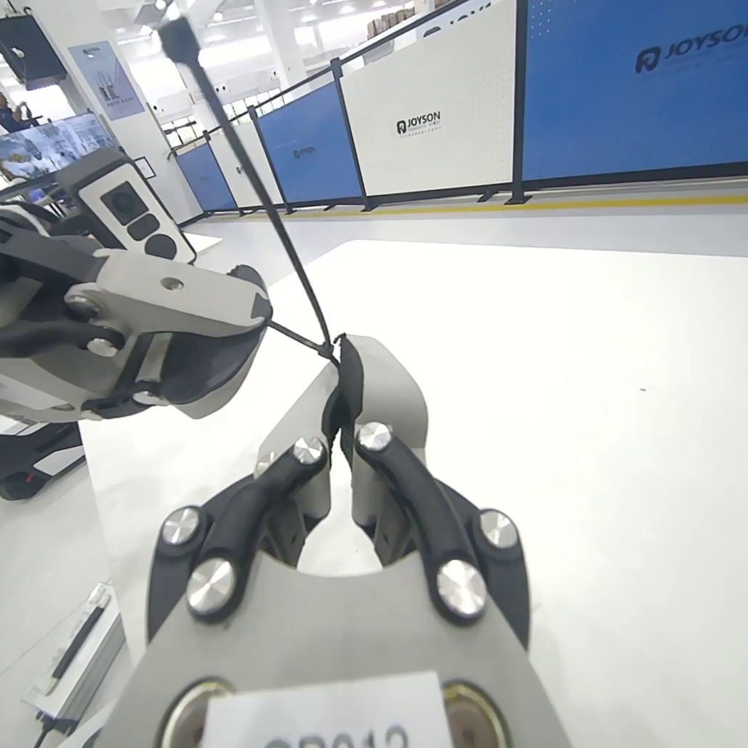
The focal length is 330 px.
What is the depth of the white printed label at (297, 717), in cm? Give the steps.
True size ≈ 3.4 cm
Edge pixels: (206, 717), (445, 717)
Apparent size = 445 - 206 = 239 px
Distance from the camera = focal length * true size / apparent size = 330 * 3.4 / 239 = 4.7 cm
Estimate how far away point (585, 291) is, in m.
0.35
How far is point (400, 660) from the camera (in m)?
0.05
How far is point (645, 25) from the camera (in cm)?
140.6
